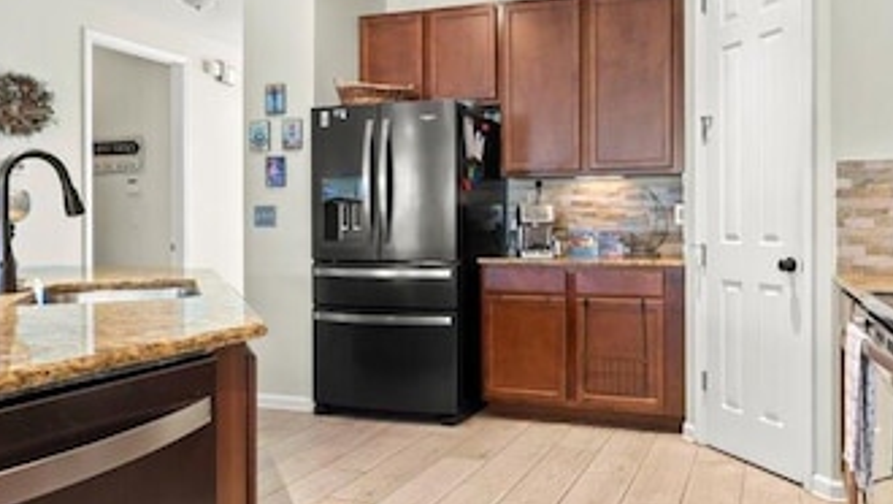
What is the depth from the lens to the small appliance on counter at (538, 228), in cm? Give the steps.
Opposite edges: (538, 200), (538, 257)
Actual size across the line of sight ≈ 33.9 cm
Size in the image = 257 - 200 = 57 px
Focal length ≈ 730 px
Distance = focal length · actual size / size in the image = 730 · 33.9 / 57 = 434.2 cm
